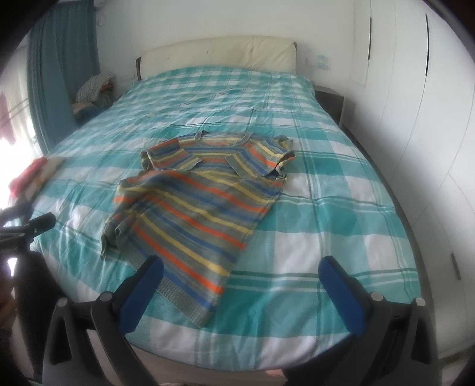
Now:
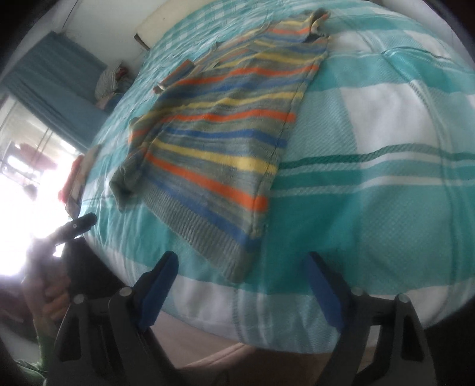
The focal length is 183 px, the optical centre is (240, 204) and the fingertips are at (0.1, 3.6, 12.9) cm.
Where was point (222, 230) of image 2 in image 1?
[194, 298]
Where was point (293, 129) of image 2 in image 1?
[242, 253]
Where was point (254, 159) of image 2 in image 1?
[220, 267]
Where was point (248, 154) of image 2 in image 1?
[216, 263]
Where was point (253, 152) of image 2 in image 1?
[219, 263]
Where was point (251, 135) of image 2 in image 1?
[219, 252]
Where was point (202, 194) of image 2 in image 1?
[182, 275]
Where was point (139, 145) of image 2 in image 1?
[126, 210]
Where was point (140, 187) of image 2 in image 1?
[125, 248]
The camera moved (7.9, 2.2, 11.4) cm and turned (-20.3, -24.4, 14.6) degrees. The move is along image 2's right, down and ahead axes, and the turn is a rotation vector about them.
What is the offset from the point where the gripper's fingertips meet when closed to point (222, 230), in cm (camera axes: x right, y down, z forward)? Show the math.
In image 1: (194, 298)
Lens distortion: large, but it mostly cancels out here
Corrected for the turn = (194, 298) rotated by (20.3, 24.4, -14.6) degrees = (289, 224)
Disparity in x = 289 - 222 = 67 px
Pixels from centre = 289 - 240 = 49 px
Depth = (focal length * move right - pixels from centre * move ahead) / disparity = (183 * 7.9 - 49 * 11.4) / 67 = (1445.7 - 558.6) / 67 = 887.1 / 67 = 13.2 cm
Right of the camera = (x - centre x) * depth / focal length = (222 - 240) * 13.2 / 183 = -1.3 cm
Down from the camera = (y - centre y) * depth / focal length = (230 - 204) * 13.2 / 183 = 1.9 cm
Offset = (right, down, depth) - fingertips = (-1.3, 1.9, 13.2) - (0.1, 3.6, 12.9) = (-1.4, -1.7, 0.3) cm
If I closed now, would that point be between the fingertips? maybe
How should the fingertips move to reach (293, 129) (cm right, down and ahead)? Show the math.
In image 1: (242, 253)
Lens distortion: too large to triangulate
Depth: about 13.3 cm
Right of the camera: about 4.3 cm
Down from the camera: about -6.0 cm
Offset = (right, down, depth) - fingertips = (4.3, -6.0, 13.3) - (0.1, 3.6, 12.9) = (4.2, -9.6, 0.4) cm
If I closed now, would that point be between the fingertips? no
